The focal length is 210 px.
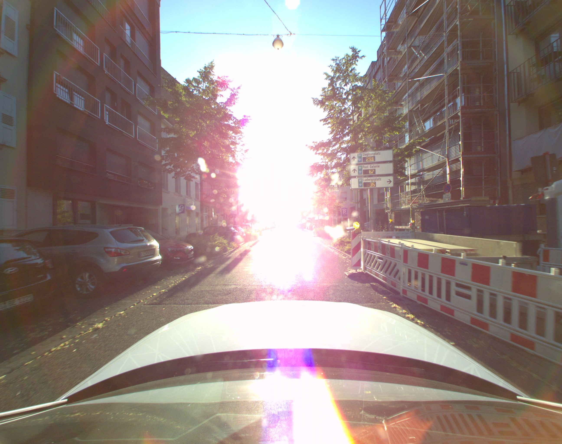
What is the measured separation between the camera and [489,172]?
9991 millimetres

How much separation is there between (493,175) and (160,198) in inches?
826

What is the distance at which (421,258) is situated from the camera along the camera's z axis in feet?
11.8

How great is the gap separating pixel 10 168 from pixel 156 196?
8455mm

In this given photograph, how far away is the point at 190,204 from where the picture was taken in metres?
22.0

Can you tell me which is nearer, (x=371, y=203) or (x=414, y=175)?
(x=414, y=175)

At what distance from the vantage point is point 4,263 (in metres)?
3.06

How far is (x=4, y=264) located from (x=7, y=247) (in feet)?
1.24

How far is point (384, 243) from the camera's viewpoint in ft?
15.8

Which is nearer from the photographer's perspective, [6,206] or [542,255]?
[542,255]

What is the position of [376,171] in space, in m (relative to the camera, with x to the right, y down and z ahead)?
(4.03, -2.16, 9.28)

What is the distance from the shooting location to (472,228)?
5959 millimetres

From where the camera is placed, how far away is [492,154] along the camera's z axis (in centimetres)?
928

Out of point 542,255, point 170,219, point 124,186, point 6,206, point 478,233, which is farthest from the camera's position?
point 170,219

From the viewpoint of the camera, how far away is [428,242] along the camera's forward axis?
518 cm

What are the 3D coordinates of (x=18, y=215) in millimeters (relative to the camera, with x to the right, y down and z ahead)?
(-10235, -208, 8064)

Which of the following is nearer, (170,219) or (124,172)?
(124,172)

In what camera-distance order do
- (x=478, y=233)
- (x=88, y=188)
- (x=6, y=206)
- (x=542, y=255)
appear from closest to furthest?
1. (x=542, y=255)
2. (x=478, y=233)
3. (x=6, y=206)
4. (x=88, y=188)

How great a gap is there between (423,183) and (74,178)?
19039 mm

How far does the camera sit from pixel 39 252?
3.68 meters

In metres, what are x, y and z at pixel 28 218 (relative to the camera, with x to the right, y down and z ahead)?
(-10.26, -0.08, 8.42)

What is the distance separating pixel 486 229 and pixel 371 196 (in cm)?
1930

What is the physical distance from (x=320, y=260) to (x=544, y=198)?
607cm
